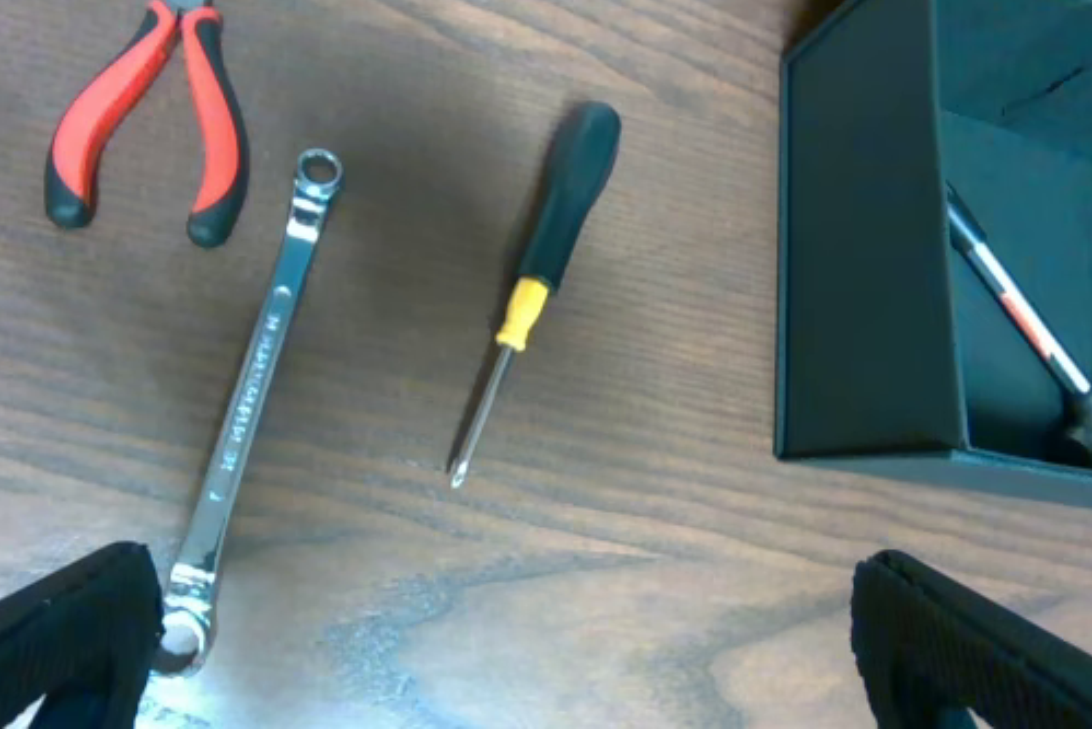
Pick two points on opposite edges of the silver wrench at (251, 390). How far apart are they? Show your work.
Actual size ~ 16.7 cm
Endpoints: (172, 675), (319, 150)
Size in the image = sqrt((319 - 172)**2 + (675 - 150)**2) = 545 px
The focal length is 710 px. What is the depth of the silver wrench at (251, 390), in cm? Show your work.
Distance from the camera = focal length * actual size / size in the image = 710 * 16.7 / 545 = 21.8 cm
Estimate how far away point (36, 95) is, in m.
0.225
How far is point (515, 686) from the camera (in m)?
0.228
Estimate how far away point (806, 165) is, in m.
0.289
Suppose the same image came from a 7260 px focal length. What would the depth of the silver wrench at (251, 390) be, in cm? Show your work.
Distance from the camera = focal length * actual size / size in the image = 7260 * 16.7 / 545 = 222.5 cm
